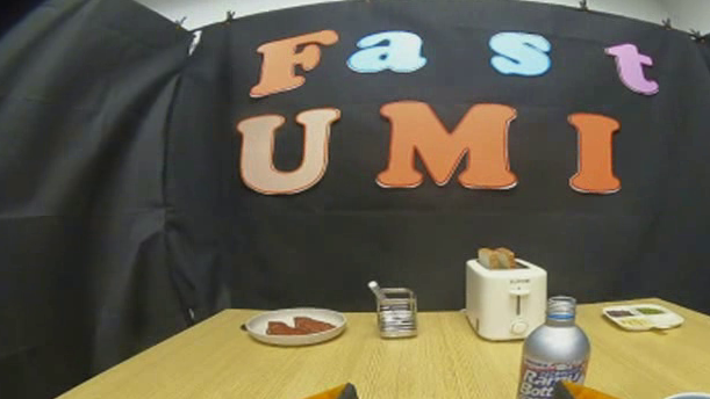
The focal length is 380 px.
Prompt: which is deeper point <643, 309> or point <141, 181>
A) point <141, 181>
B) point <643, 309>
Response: A) point <141, 181>

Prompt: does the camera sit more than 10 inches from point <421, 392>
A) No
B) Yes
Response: B) Yes

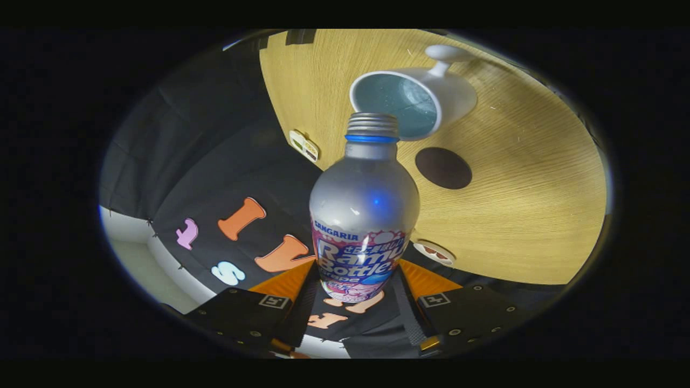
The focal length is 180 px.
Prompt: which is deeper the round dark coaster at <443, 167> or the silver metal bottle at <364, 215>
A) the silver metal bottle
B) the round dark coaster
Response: B) the round dark coaster

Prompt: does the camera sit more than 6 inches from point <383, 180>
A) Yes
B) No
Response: B) No

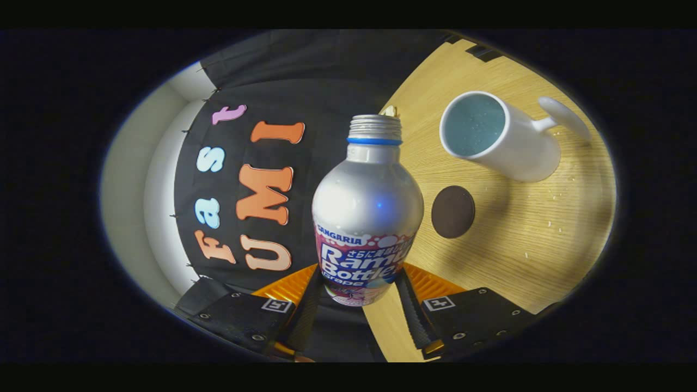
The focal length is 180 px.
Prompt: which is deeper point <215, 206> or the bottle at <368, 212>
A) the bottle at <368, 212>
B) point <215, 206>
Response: B) point <215, 206>

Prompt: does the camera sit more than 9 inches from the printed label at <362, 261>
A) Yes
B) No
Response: B) No

